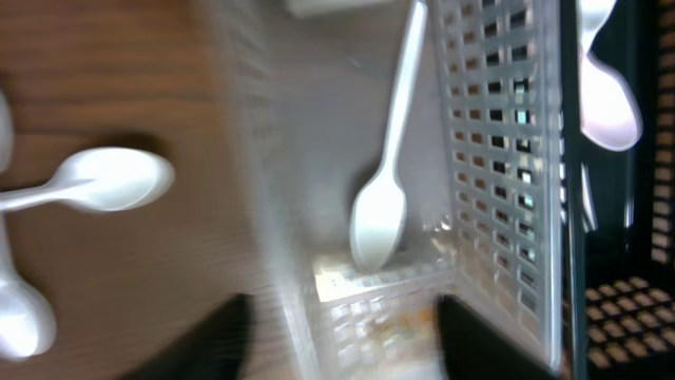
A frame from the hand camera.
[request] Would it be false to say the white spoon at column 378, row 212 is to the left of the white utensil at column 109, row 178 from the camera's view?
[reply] Yes
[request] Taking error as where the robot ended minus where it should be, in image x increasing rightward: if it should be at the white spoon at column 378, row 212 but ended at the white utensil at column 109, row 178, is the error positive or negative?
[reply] Negative
